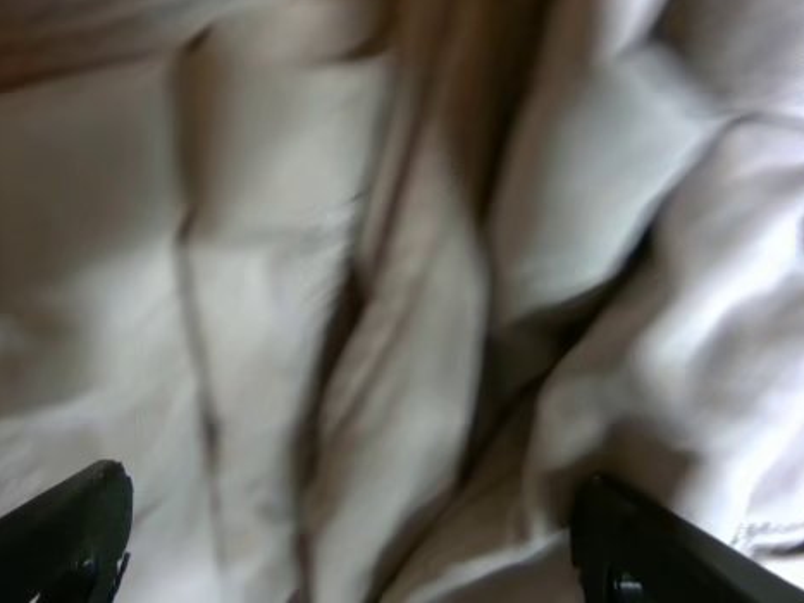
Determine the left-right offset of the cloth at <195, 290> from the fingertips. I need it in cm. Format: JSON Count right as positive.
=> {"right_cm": -3.2}
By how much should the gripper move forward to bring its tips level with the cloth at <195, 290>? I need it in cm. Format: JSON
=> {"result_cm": 3.3}
